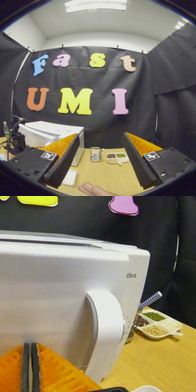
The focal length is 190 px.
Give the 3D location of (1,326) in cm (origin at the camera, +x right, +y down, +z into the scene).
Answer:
(-6.6, 2.8, 12.0)

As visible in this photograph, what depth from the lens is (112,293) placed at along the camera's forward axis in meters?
0.160

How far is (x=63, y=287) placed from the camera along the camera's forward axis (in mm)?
131

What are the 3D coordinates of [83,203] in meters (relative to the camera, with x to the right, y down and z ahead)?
(-0.034, -0.357, 0.603)

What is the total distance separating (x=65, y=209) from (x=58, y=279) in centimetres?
55.1

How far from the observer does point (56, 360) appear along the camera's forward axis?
120 millimetres

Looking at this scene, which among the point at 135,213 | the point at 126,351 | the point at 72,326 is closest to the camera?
the point at 72,326

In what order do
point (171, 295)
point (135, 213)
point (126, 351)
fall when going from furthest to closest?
point (171, 295), point (135, 213), point (126, 351)

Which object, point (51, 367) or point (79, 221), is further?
point (79, 221)

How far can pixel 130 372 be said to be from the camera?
1.048 ft

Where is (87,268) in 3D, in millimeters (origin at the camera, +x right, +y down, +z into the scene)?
(-8, -21, 136)

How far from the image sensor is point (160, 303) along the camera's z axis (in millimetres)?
971

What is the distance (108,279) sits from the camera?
5.95 inches

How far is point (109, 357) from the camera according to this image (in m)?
0.160

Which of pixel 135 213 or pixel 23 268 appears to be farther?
pixel 135 213

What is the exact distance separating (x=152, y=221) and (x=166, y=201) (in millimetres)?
167

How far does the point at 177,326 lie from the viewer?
0.512 metres

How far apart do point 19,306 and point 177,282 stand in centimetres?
95.3

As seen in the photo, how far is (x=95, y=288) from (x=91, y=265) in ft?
0.071

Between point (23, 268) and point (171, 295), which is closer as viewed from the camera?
point (23, 268)

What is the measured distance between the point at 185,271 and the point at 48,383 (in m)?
0.952

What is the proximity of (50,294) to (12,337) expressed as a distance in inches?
1.87

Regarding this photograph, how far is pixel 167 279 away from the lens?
0.945 meters
